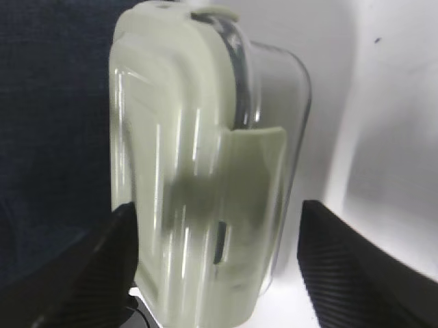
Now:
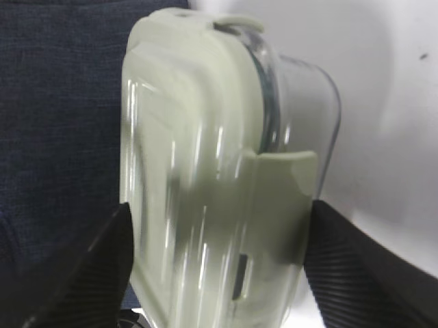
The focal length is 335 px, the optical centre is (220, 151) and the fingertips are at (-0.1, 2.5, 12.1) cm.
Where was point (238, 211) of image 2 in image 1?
[217, 182]
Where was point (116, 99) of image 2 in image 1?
[104, 88]
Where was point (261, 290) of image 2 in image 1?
[240, 253]
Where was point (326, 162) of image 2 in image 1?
[299, 139]
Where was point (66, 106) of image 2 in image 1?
[57, 97]
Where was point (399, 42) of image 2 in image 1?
[357, 28]
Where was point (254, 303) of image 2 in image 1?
[235, 265]
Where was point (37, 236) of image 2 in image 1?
[34, 219]
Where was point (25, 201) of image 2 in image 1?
[22, 188]
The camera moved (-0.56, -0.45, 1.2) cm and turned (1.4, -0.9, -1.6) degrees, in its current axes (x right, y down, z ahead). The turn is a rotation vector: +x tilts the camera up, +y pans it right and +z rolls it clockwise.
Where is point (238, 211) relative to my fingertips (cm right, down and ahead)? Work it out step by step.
Same point in image 1: (217, 182)
Lens distortion: small
Without the rotation = (217, 182) rotated by (-1.4, 0.9, 1.6) degrees = (221, 190)
Disparity in y = 190 - 211 = -21 px
Pixels from centre = 190 - 151 = 39 px
Depth = (focal length * move down - pixels from centre * move ahead) / disparity = (335 * (-0.45) - 39 * 1.2) / (-21) = (-150.75 - 46.8) / (-21) = -197.55 / (-21) = 9.4 cm
Right of the camera = (x - centre x) * depth / focal length = (238 - 220) * 9.4 / 335 = 0.5 cm
Down from the camera = (y - centre y) * depth / focal length = (211 - 151) * 9.4 / 335 = 1.7 cm
Offset = (right, down, depth) - fingertips = (0.5, 1.7, 9.4) - (-0.1, 2.5, 12.1) = (0.6, -0.8, -2.7) cm
Would closing now pinch that exact spot? no
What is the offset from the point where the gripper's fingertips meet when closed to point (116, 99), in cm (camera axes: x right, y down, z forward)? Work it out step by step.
Same point in image 1: (104, 88)
Lens distortion: small
Without the rotation = (104, 88) rotated by (-1.4, 0.9, 1.6) degrees = (112, 94)
Disparity in y = 94 - 99 = -5 px, too small to triangulate
Depth by eye ≈ 21.4 cm
Right of the camera = (x - centre x) * depth / focal length = (116 - 220) * 21.4 / 335 = -6.6 cm
Down from the camera = (y - centre y) * depth / focal length = (99 - 151) * 21.4 / 335 = -3.3 cm
Offset = (right, down, depth) - fingertips = (-6.6, -3.3, 21.4) - (-0.1, 2.5, 12.1) = (-6.5, -5.8, 9.3) cm
Would closing now pinch that exact spot? no
